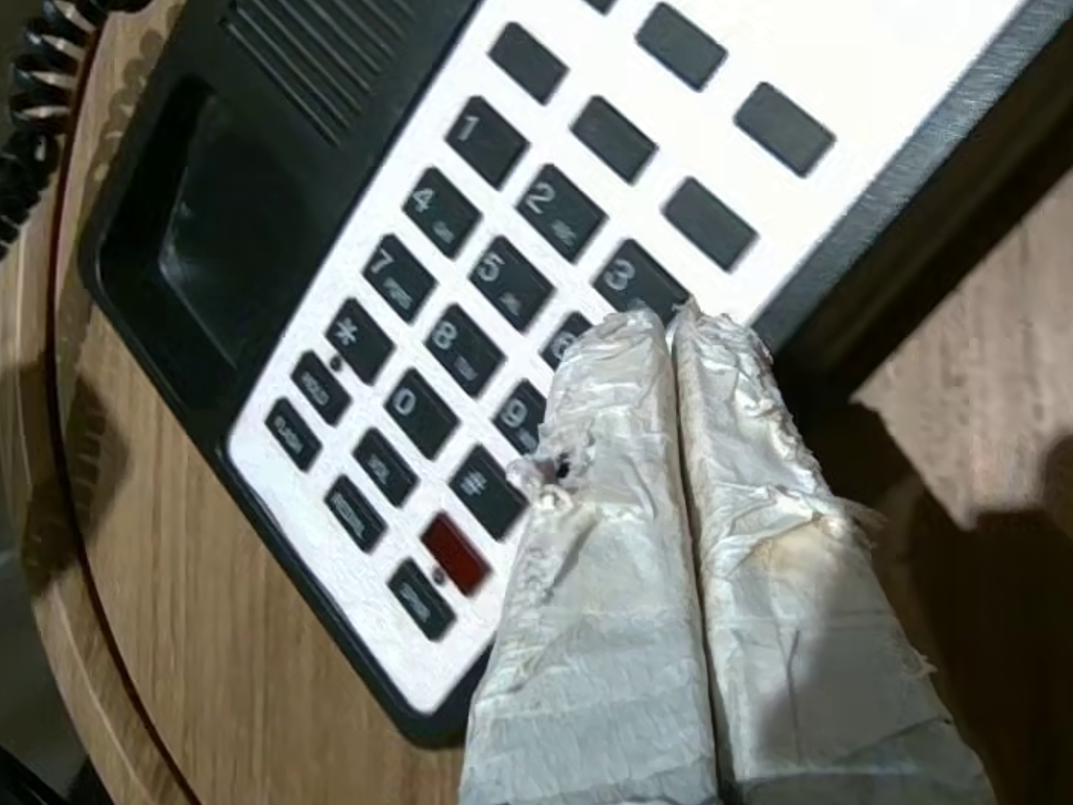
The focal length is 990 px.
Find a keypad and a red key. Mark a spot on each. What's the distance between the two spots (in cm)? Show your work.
Keypad: at (460, 342), depth ≈ 17.9 cm
Red key: at (460, 561), depth ≈ 18.2 cm
Difference across the image ≈ 4.0 cm
Depth difference = 18.2 - 17.9 = 0.3 cm
Straight-line distance = sqrt(difference across the image^2 + depth difference^2) = sqrt(4.0^2 + 0.3^2) = 4.0 cm
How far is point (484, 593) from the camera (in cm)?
17.9
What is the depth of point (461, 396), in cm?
17.9
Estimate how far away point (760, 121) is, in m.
0.146
